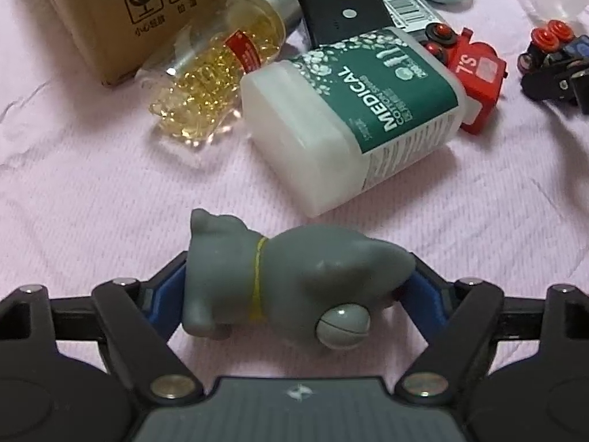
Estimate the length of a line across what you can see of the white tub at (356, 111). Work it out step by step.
Physical size ≈ 6.3 cm
Opposite edges: (318, 47), (393, 175)
Apparent size = sqrt((393 - 318)^2 + (175 - 47)^2) = 148 px
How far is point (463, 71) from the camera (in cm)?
19.5
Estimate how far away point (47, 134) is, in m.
0.206
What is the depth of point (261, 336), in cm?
15.1
